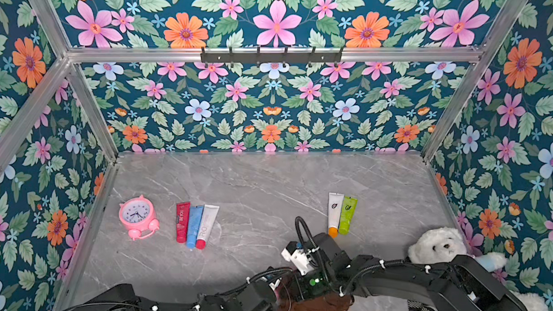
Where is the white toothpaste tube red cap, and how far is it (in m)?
(210, 211), 1.054 m
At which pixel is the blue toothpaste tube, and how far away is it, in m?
(195, 213), 1.049 m
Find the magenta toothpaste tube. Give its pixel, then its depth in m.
(183, 209), 1.054 m
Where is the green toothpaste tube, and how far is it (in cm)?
(350, 203), 106.9 cm
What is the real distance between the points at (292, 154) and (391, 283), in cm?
74.4
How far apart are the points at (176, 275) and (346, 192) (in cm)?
60.2
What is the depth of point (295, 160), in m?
1.208
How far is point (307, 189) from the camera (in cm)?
111.8
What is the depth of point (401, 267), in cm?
57.9
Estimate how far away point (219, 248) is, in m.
0.978
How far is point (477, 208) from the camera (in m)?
1.011
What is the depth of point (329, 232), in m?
0.994
